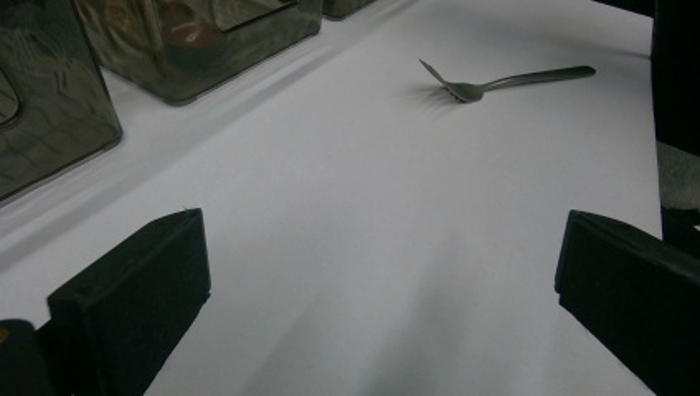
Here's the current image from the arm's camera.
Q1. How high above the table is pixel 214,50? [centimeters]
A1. Relative to the table, the height of pixel 214,50 is 2.6 centimetres.

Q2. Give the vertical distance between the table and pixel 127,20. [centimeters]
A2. Relative to the table, the height of pixel 127,20 is 4.5 centimetres.

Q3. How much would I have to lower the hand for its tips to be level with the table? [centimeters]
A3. The tool tip's height over the table is 4.5 centimetres.

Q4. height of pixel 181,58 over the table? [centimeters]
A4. Relative to the table, the height of pixel 181,58 is 2.9 centimetres.

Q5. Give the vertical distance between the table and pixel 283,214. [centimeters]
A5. Pixel 283,214 is 0.0 centimetres above the table.

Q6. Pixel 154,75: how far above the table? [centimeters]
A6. Pixel 154,75 is 1.9 centimetres above the table.

